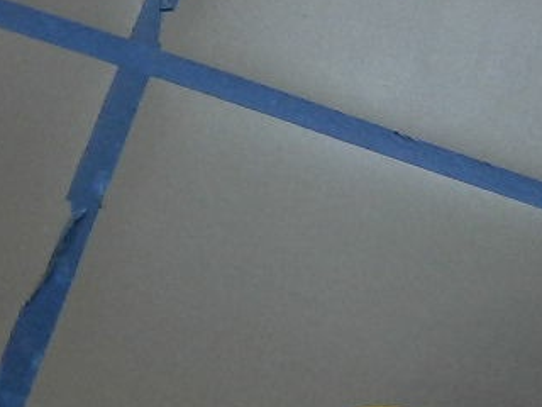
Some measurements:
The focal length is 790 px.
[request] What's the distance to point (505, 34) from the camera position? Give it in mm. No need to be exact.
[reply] 284mm
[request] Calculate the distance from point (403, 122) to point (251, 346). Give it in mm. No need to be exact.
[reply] 92mm
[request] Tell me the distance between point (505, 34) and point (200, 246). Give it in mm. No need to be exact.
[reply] 139mm
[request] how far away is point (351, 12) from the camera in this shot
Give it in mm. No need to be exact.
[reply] 273mm
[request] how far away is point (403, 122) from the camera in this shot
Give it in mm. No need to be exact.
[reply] 263mm
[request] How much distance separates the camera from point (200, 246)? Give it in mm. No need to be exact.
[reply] 236mm
